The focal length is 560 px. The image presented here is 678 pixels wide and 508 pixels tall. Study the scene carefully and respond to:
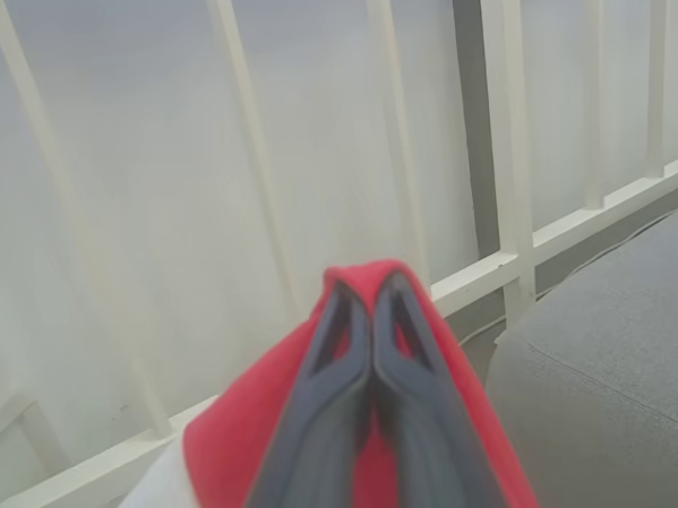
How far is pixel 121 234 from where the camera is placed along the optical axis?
0.88 meters

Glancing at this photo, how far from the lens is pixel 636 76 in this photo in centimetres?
101.3

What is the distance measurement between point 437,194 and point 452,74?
0.799 ft

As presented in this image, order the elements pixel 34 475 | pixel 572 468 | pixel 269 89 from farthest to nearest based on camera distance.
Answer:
pixel 269 89
pixel 34 475
pixel 572 468

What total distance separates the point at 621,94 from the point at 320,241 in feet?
2.10

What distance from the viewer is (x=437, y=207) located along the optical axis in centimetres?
115.4

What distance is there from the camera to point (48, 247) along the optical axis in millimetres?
817

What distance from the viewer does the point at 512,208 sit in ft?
2.81

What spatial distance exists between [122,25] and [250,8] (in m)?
0.19

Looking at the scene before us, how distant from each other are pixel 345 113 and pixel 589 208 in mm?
486

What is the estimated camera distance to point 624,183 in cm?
108.0

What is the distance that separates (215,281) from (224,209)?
0.13 meters

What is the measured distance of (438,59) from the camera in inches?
41.82

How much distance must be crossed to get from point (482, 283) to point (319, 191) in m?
0.34

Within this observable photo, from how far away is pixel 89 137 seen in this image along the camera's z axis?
2.678 feet

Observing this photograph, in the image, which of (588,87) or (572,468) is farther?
(588,87)

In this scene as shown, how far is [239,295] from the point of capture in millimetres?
1006

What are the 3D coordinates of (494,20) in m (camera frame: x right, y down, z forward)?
(0.217, -0.326, 0.747)

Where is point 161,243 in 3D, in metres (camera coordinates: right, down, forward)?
(-0.281, -0.017, 0.911)

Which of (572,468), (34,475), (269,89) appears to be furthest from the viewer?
(269,89)

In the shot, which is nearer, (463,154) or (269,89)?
(269,89)

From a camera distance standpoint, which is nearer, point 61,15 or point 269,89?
point 61,15

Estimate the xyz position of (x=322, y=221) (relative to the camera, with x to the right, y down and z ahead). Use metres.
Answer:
(-0.027, -0.062, 1.032)
